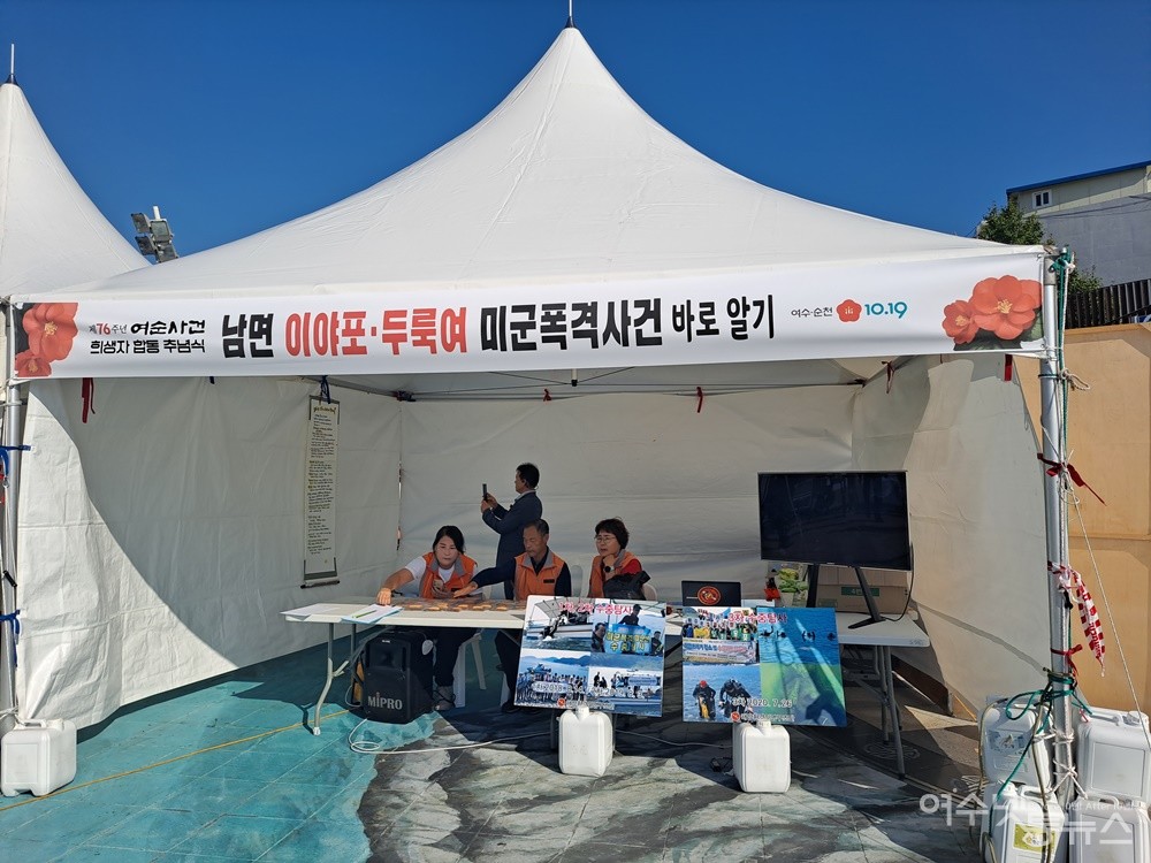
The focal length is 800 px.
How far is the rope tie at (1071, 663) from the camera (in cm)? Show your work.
Opposite edges: (1079, 644), (1073, 684)
Real span ≈ 16.0 cm
Span in pixels = √((1079 − 1073)² + (684 − 644)²) = 40 px
Distance from the camera = focal length × real span / span in pixels = 800 × 16.0 / 40 = 320.0 cm
